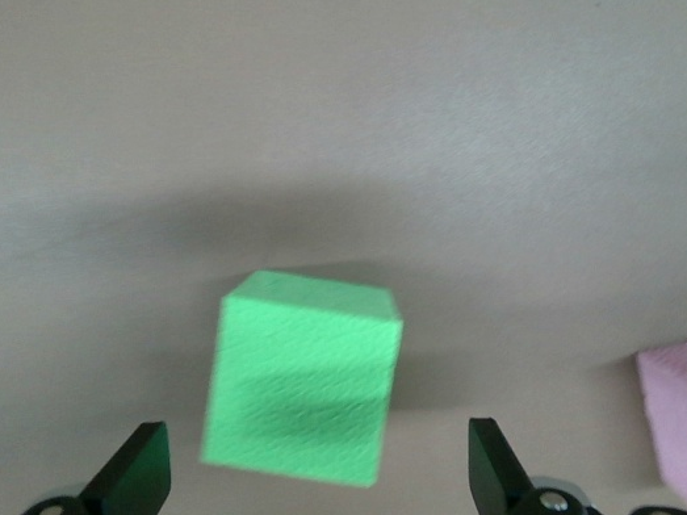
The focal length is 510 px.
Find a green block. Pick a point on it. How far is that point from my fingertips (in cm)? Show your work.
Where the fingertips would meet: at (319, 428), depth ~ 16.4 cm
Green block: at (306, 354), depth ~ 17.3 cm
Forward = object depth - fingertip depth = 17.3 - 16.4 = 0.9 cm
Right of the fingertips ~ -0.5 cm
Down from the fingertips ~ -2.2 cm
Total distance = sqrt(forward**2 + right**2 + down**2) = sqrt(0.9**2 + (-0.5)**2 + (-2.2)**2) = 2.4 cm
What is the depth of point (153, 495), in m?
0.14
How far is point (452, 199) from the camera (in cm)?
22.3
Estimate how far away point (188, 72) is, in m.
0.22
